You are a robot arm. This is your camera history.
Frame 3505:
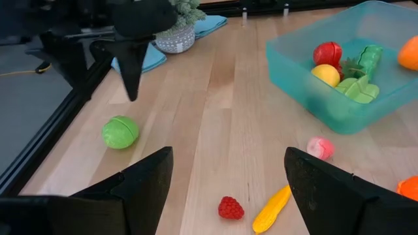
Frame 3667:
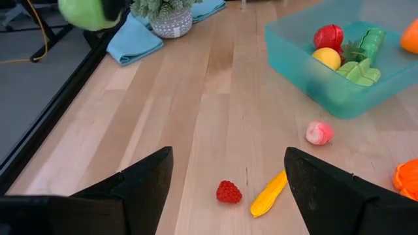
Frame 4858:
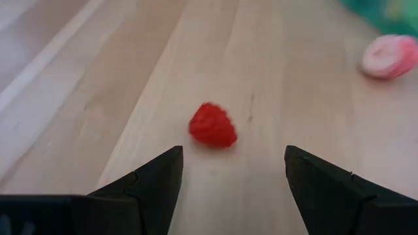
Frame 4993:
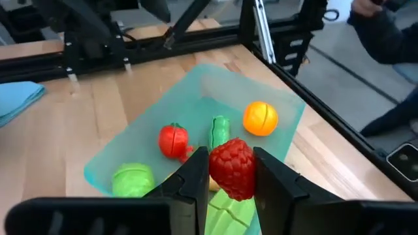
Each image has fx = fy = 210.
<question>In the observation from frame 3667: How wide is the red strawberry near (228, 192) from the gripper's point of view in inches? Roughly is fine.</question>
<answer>1</answer>
